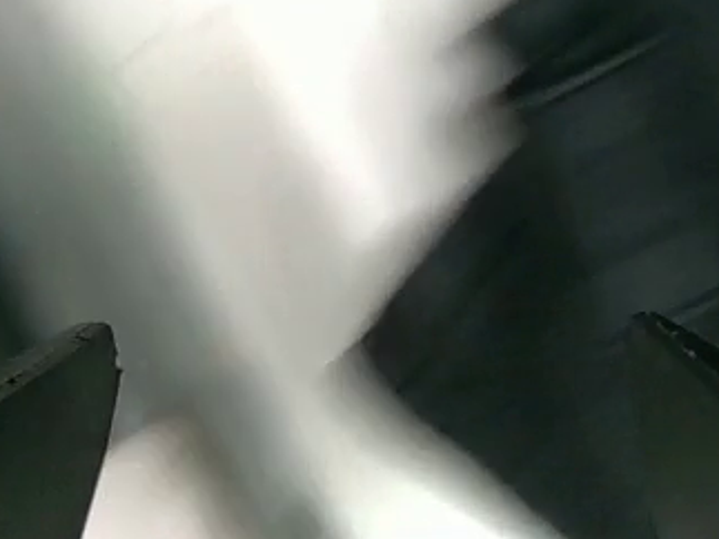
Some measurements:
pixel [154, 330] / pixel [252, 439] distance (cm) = 3.6
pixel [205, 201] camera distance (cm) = 21.2
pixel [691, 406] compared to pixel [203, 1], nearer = pixel [691, 406]
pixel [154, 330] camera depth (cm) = 21.9
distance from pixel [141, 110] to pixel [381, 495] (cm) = 10.8
